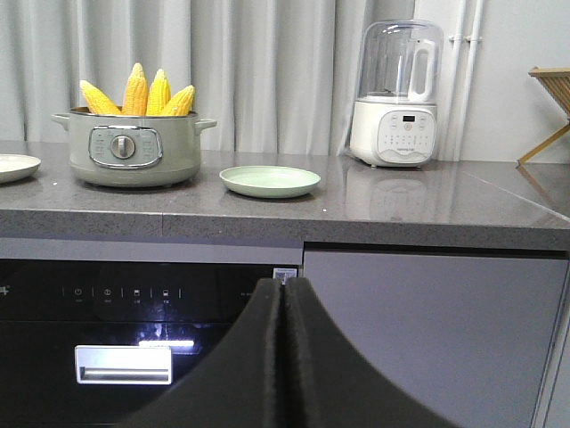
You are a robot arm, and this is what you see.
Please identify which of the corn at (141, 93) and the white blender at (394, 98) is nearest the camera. the corn
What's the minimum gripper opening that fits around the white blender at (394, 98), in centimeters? approx. 21.5 cm
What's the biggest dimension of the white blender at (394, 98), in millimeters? approx. 364 mm
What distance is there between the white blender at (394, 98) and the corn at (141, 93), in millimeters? approx. 621 mm
